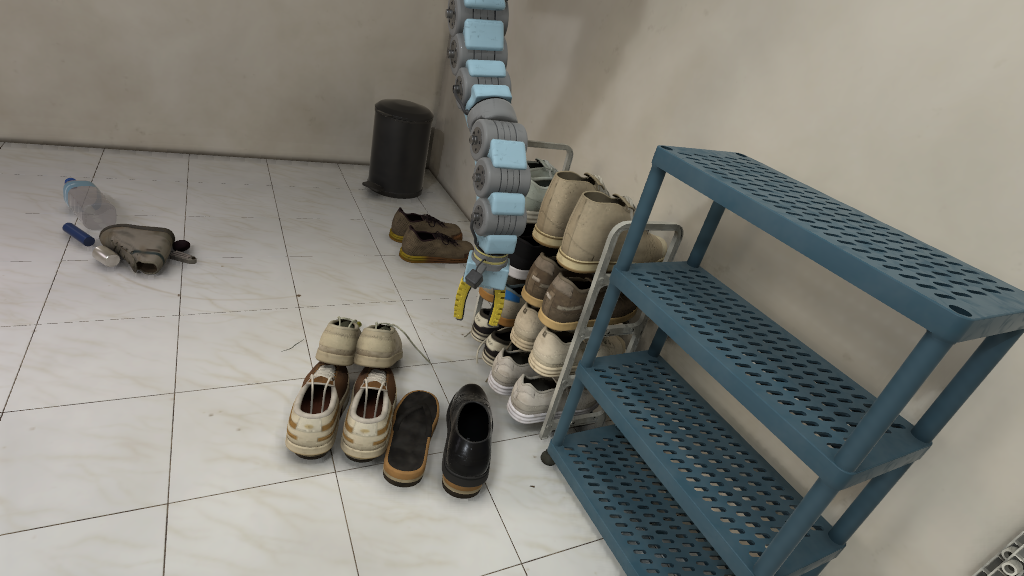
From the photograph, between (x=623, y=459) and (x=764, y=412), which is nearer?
(x=764, y=412)

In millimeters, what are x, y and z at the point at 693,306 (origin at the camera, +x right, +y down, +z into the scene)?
(325, 33, 986)

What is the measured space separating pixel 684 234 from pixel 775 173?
1.107ft

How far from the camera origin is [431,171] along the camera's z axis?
280.1 centimetres

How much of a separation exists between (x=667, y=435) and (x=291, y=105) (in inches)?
84.57

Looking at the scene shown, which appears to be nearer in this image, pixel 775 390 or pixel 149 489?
pixel 775 390

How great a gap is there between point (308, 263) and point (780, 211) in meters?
1.489

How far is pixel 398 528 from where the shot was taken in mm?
1079

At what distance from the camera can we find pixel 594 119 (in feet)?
5.178

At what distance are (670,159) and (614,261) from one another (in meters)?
0.305

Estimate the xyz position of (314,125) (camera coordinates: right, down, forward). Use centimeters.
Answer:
(-89.4, -73.6, 249.1)

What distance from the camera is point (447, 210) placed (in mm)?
2445

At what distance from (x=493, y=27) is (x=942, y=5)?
0.699m

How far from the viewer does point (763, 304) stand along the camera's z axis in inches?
43.61

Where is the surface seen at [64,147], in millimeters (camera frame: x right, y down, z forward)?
(-1738, -546, 2137)

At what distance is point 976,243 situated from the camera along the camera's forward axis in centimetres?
79.1

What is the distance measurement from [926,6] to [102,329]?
179.9 cm

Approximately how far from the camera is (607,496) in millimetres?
1187

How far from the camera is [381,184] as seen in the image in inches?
94.59

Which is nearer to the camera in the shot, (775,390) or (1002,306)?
(1002,306)

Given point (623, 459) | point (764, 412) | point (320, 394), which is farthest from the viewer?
point (623, 459)

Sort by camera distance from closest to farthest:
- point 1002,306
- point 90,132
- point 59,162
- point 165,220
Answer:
point 1002,306, point 165,220, point 59,162, point 90,132

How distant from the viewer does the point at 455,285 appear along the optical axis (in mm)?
1911
